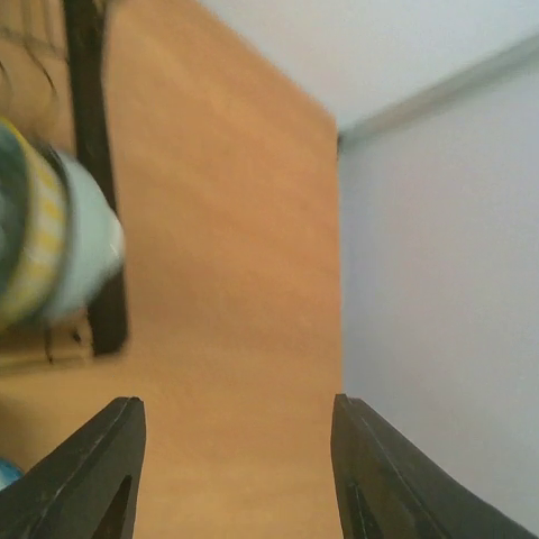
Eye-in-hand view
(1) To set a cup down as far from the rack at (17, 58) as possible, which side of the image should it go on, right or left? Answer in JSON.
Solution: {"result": "right"}
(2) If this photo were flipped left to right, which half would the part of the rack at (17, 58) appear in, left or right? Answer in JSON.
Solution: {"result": "right"}
